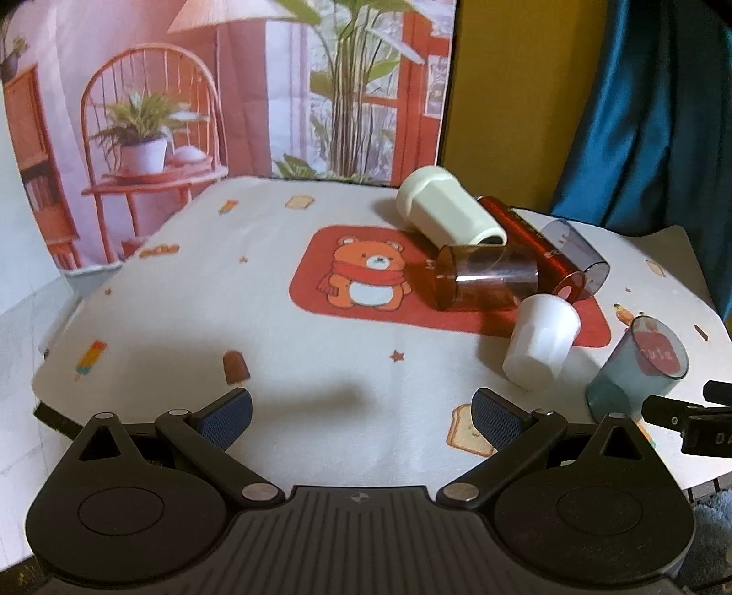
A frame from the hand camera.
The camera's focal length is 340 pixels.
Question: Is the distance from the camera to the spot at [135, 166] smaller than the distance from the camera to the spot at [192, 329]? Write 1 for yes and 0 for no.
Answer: 0

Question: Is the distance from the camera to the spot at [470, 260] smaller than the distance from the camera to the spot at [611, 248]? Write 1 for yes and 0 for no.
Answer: 1

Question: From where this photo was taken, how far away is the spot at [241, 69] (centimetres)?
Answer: 55.4

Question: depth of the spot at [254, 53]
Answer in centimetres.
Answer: 53.2

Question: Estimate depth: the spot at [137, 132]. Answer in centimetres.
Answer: 60.3

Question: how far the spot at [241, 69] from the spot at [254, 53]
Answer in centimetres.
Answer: 4.6

